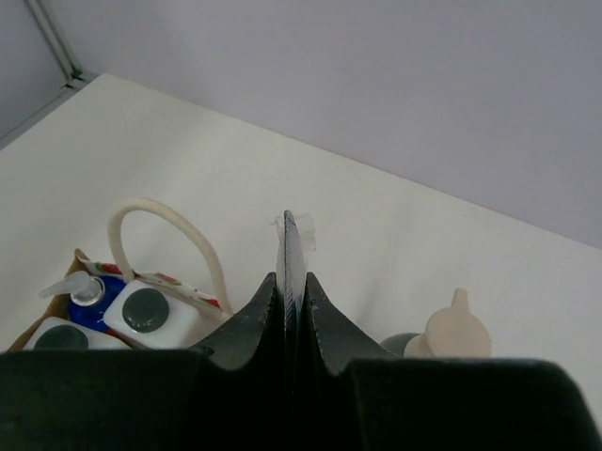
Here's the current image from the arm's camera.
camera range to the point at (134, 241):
53.8 centimetres
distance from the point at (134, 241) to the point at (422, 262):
42.5 centimetres
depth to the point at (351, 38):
49.0 centimetres
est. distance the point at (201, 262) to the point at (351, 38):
36.9 centimetres
